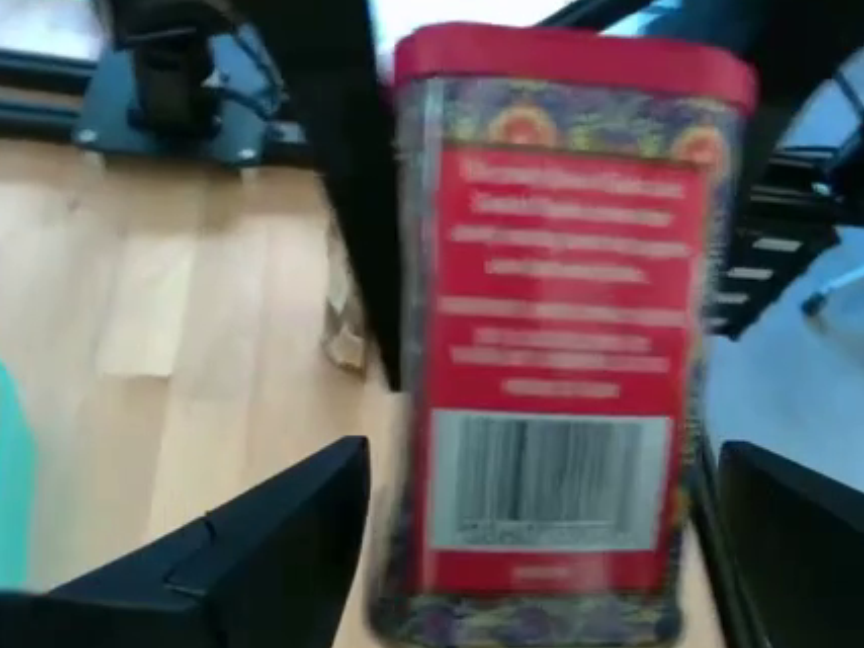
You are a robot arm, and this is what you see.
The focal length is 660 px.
(1) Work out how far the lid at (x=456, y=49) is from the camera's viewpoint.
a: 2 inches b: 3 inches
Solution: b
(2) gripper to the lid at (x=456, y=49): go left or go right?
a: left b: right
Solution: a
